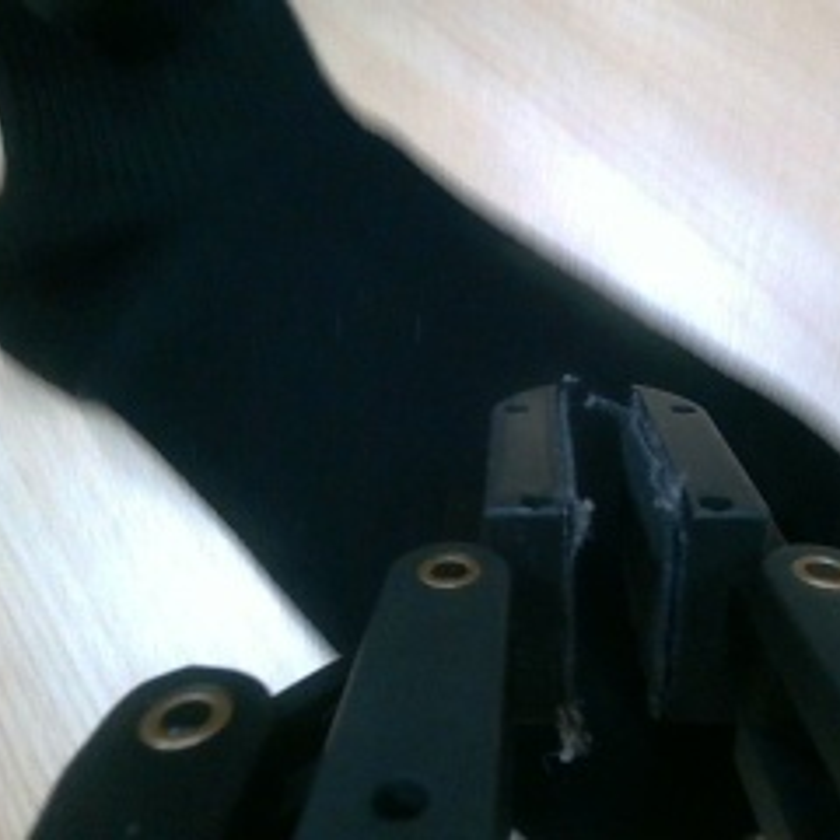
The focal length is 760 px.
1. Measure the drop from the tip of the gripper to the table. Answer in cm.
1.9cm
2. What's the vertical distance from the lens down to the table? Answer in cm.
12.5cm
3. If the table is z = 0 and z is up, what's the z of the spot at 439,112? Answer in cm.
0.0cm
